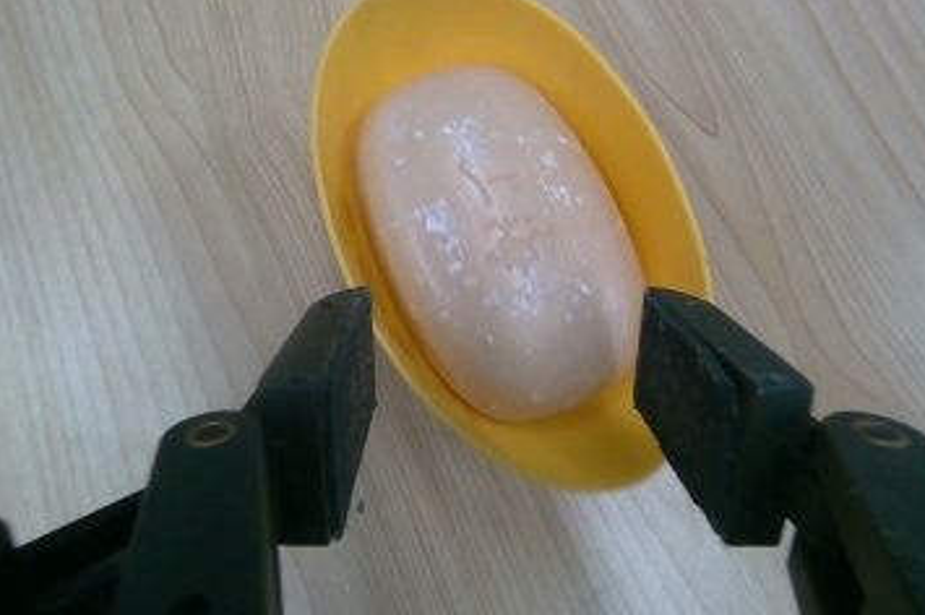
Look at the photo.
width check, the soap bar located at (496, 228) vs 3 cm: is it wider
Yes
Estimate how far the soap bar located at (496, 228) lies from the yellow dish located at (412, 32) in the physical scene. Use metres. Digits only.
0.060
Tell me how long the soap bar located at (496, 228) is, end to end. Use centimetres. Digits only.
8.6
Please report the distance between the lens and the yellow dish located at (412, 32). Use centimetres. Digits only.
14.6
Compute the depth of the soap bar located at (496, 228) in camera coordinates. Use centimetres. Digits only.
12.8
